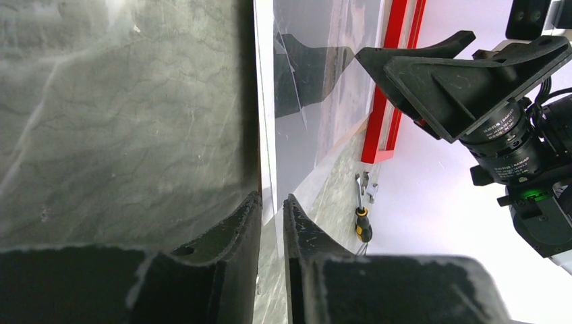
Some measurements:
Q: Left or right: which way must the jaws travel to line up with the screwdriver?
A: right
Q: How deep is the screwdriver relative to the fingertips, in the gripper's pointing direction?
A: roughly 16.6 cm
